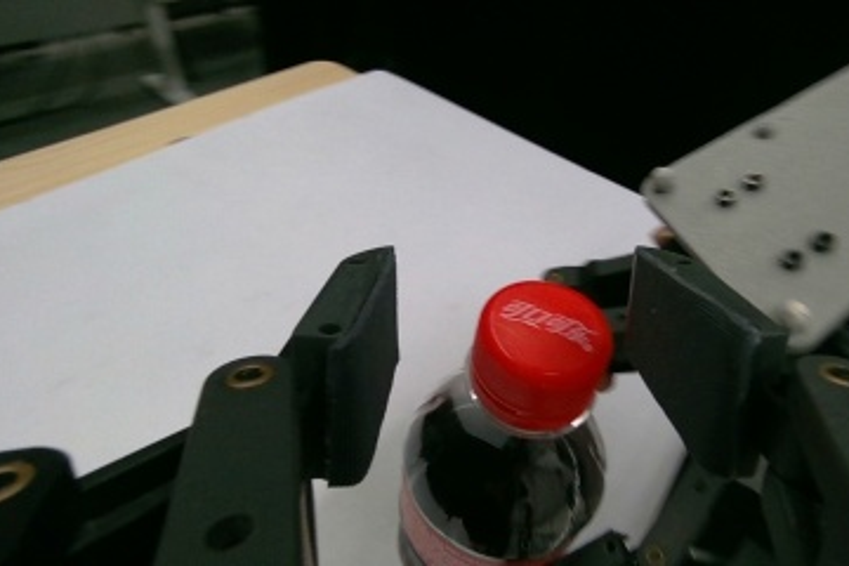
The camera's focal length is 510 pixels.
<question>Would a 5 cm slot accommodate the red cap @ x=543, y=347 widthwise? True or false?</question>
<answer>true</answer>
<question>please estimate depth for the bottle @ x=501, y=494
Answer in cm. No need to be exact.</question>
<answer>I'd estimate 14 cm.</answer>
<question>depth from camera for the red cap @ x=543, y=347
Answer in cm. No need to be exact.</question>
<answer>I'd estimate 12 cm.</answer>
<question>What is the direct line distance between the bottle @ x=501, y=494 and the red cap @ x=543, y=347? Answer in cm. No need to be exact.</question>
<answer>approx 5 cm</answer>
